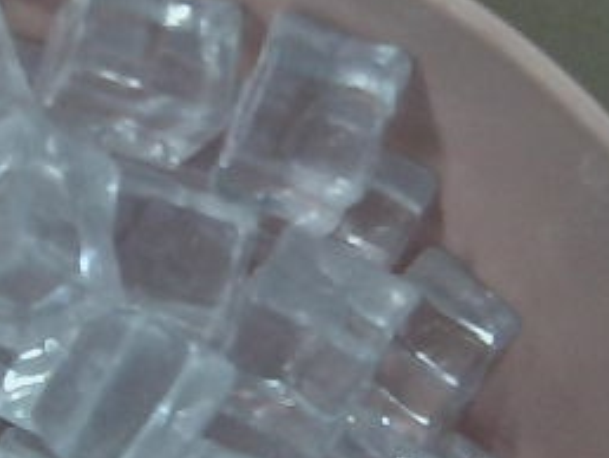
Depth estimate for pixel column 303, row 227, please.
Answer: Roughly 16.5 centimetres
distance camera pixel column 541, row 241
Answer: Roughly 16.9 centimetres
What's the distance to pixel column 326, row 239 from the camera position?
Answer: Roughly 16.8 centimetres
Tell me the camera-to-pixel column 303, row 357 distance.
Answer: Roughly 16.7 centimetres
